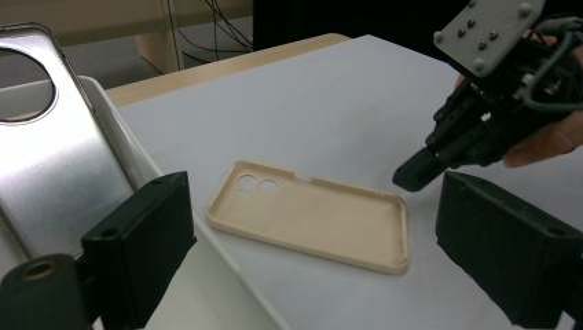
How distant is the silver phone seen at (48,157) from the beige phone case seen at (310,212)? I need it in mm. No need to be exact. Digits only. 206
